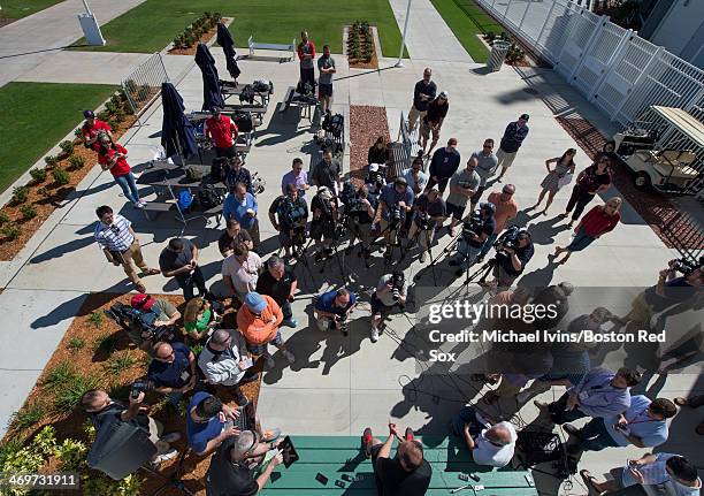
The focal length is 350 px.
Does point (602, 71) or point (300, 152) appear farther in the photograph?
point (602, 71)

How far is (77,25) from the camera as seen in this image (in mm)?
18531

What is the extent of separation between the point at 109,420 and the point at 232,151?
6.62m

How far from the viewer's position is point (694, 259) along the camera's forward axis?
771cm

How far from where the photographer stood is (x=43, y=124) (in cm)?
1127

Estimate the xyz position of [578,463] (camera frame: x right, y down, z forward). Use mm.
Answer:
(3300, 3140, 5180)

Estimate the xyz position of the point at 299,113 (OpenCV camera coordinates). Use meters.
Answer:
(-1.86, -4.77, 12.58)

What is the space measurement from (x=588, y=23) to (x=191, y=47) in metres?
17.6

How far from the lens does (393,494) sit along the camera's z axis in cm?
372

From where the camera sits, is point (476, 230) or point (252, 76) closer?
point (476, 230)

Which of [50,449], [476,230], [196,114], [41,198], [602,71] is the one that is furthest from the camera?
[602,71]

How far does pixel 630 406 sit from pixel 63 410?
800cm

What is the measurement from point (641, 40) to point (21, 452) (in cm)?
1894

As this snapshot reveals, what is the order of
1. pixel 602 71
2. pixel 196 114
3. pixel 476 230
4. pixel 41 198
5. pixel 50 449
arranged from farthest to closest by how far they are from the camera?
1. pixel 602 71
2. pixel 196 114
3. pixel 41 198
4. pixel 476 230
5. pixel 50 449

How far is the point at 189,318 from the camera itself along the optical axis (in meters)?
5.37

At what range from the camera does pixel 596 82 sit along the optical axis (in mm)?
14438

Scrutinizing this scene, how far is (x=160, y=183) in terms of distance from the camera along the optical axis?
8234 millimetres

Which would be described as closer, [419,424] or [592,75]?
[419,424]

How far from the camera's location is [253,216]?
6941 millimetres

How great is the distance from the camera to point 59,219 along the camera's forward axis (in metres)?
8.23

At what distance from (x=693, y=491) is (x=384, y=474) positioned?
3.27 metres

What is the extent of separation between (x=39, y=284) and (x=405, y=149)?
28.7ft

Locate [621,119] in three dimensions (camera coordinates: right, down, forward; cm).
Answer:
(1004, -480, 1321)
